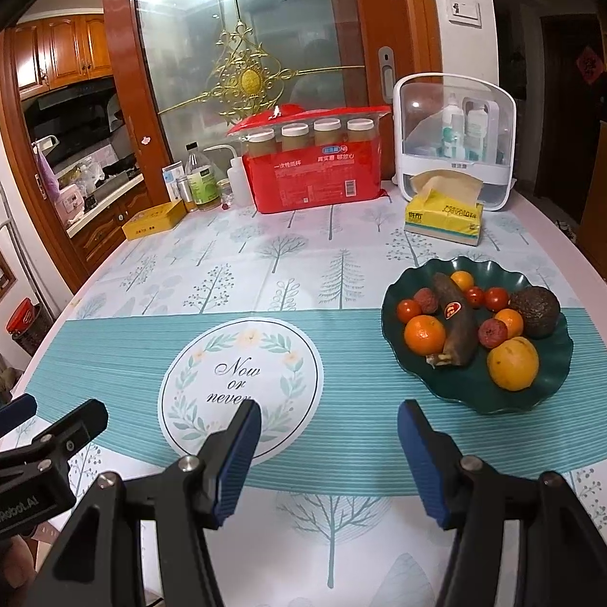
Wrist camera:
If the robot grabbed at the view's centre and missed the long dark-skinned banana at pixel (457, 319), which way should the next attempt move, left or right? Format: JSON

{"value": "right"}

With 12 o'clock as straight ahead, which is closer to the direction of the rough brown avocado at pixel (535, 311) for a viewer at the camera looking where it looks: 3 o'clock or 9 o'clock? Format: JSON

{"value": "3 o'clock"}

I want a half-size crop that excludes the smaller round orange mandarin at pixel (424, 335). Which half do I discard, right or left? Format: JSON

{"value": "right"}

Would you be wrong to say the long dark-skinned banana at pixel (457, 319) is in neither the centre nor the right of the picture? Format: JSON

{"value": "yes"}

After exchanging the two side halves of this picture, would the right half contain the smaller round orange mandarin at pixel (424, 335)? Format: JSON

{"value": "no"}

